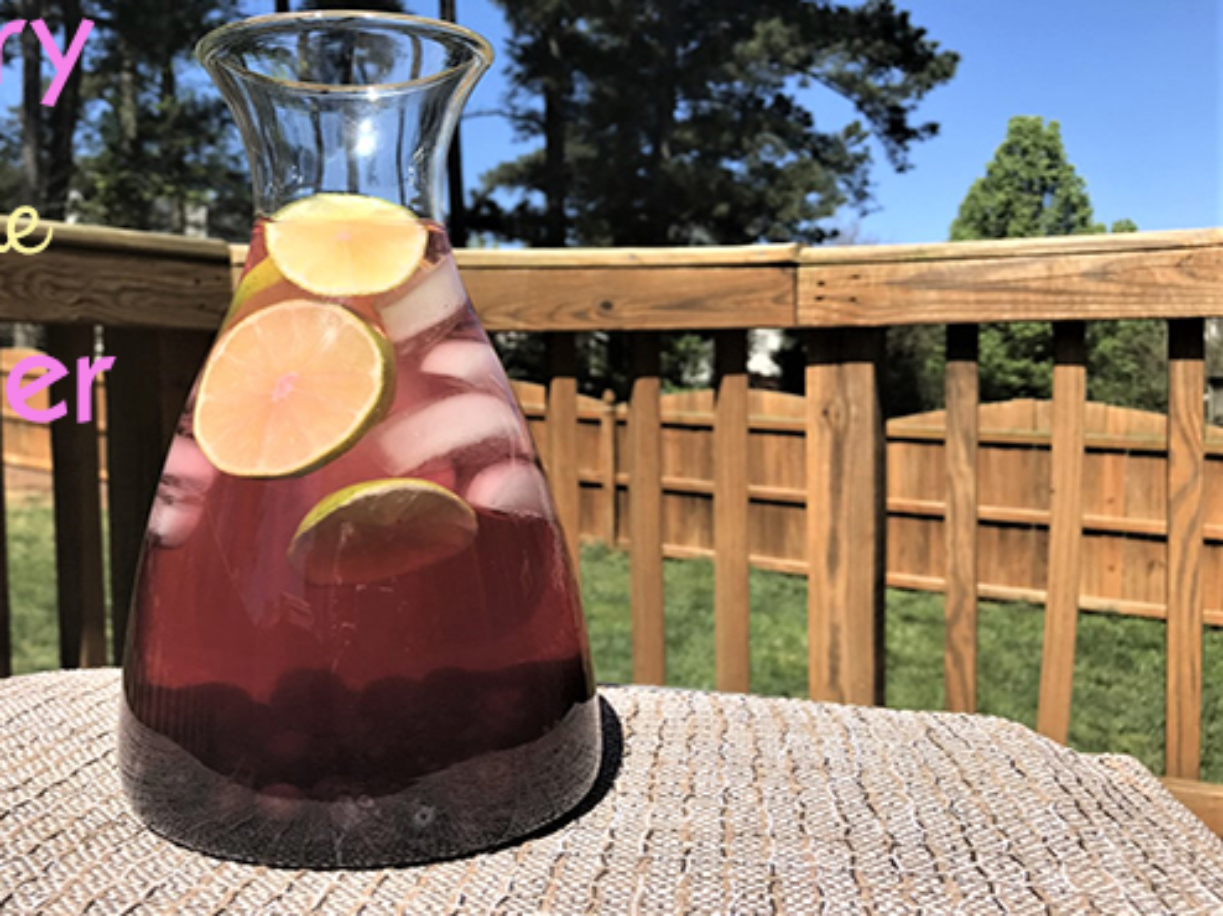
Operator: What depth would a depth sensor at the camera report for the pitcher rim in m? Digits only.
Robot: 0.497
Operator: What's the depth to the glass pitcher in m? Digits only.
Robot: 0.454
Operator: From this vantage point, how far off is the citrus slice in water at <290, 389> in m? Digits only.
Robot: 0.469
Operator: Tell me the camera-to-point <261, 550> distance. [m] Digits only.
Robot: 0.460
